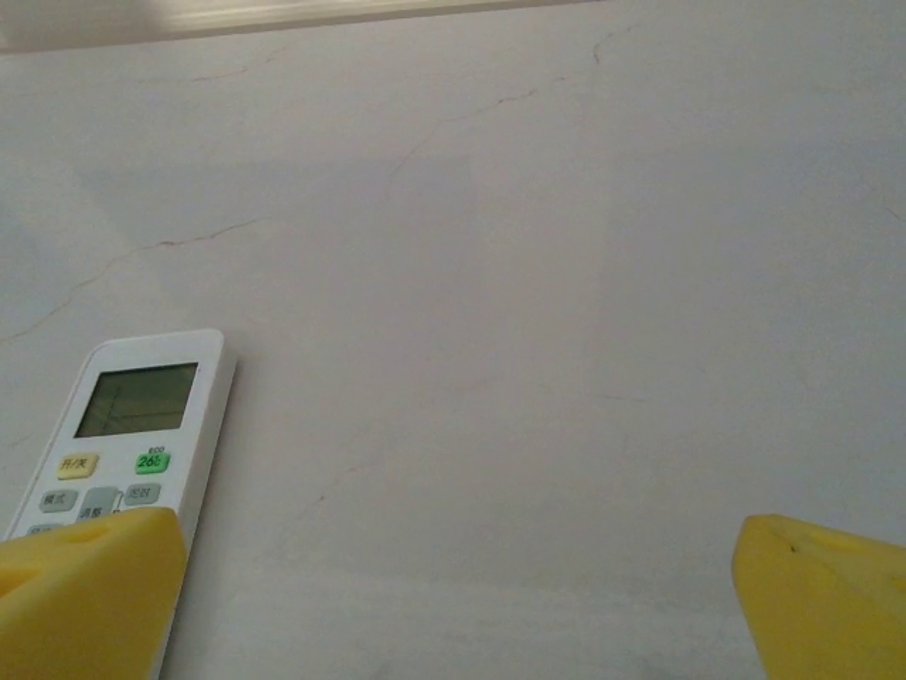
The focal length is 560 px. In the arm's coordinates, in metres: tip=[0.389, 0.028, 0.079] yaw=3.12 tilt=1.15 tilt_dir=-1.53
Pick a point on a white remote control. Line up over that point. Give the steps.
White remote control: pixel (133, 442)
Where the gripper would land: (488, 625)
Gap right in the picture ≈ -0.111 m
Gap up in the picture ≈ 0.052 m
Picture right, in the arm's axes = (cos(yaw), sin(yaw)) = (cos(3.12), sin(3.12)) = (-1.000, 0.022)
Picture up, in the arm's axes = (-sin(yaw), cos(yaw)) = (-0.022, -1.000)
Move = gap right * picture right + gap up * picture up = -0.111 * (-1.000, 0.022) + 0.052 * (-0.022, -1.000) = (0.110, -0.054) m
New position = tip + move = (0.389, 0.028) + (0.110, -0.054) = (0.499, -0.026) m
Distance to move = sqrt(0.110^2 + (-0.054)^2) = 0.123 m
Lined up before the move (within 0.02 m)? 0.123 >= 0.02, so no
